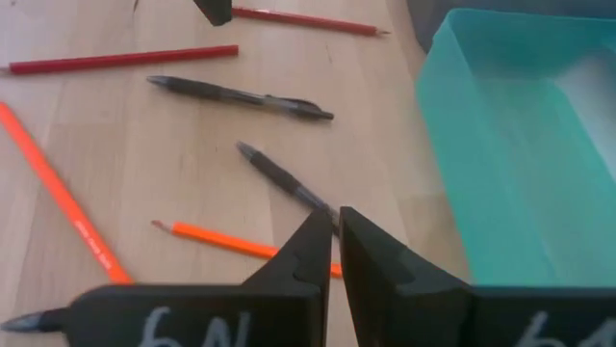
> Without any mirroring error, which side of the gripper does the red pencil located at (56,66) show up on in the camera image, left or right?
Left
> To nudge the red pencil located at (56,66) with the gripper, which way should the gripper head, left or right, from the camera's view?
Left
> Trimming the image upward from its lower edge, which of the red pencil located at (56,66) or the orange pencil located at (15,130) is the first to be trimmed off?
The orange pencil
